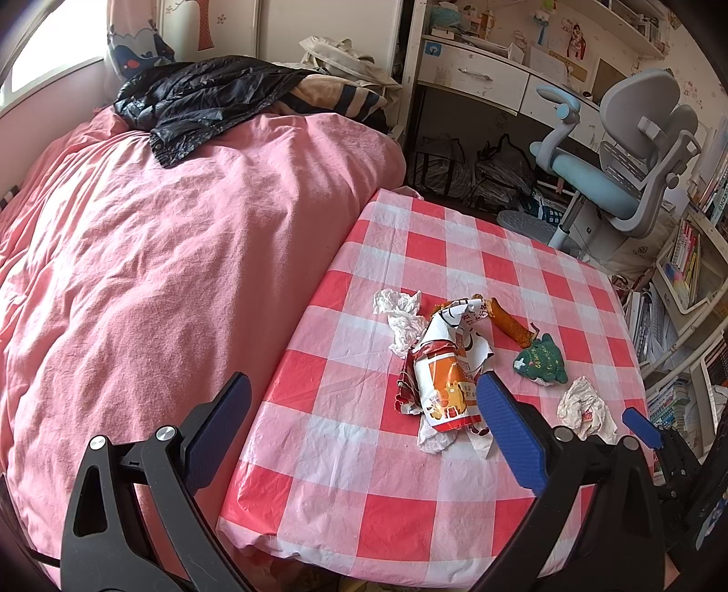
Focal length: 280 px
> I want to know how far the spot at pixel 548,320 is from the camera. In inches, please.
about 12.3 in
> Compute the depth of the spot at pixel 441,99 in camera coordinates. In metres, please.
about 1.208 m
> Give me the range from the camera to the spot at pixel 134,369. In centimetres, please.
about 15.8 cm
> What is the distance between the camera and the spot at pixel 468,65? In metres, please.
about 0.704 m
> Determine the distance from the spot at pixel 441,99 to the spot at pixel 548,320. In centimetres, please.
about 143.1 cm
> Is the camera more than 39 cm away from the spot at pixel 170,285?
nope
